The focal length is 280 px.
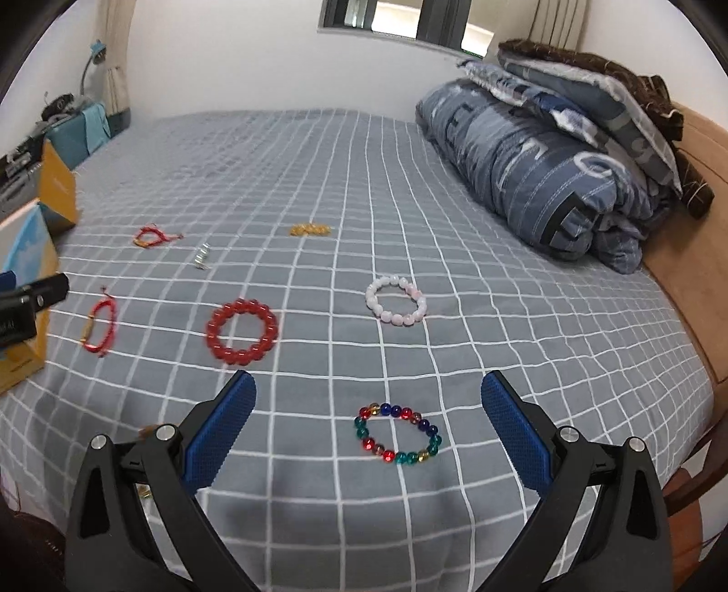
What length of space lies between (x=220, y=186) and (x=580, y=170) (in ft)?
2.29

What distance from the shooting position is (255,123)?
2.763 feet

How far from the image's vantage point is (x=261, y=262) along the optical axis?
0.33 m

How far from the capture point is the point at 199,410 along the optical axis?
0.07 m

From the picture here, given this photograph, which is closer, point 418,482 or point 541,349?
point 418,482

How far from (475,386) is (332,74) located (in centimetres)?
118.2

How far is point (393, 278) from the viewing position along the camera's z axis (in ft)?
1.11

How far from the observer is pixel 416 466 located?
0.19 metres

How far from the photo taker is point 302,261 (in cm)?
34.6

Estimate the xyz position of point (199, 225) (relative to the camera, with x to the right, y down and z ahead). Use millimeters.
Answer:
(-274, -114, 378)

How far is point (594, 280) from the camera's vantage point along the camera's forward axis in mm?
429

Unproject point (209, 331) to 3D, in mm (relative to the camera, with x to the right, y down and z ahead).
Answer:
(-158, 34, 239)

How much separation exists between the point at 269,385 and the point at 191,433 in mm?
165

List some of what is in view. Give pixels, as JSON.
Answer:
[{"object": "multicoloured bead bracelet", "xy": [397, 432]}, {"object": "pale pink bead bracelet", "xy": [396, 300]}, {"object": "red bead bracelet", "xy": [240, 331]}]

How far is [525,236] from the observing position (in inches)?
19.76

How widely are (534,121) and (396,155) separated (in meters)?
0.44

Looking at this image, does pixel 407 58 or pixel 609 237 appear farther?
pixel 407 58

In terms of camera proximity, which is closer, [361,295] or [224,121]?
[361,295]
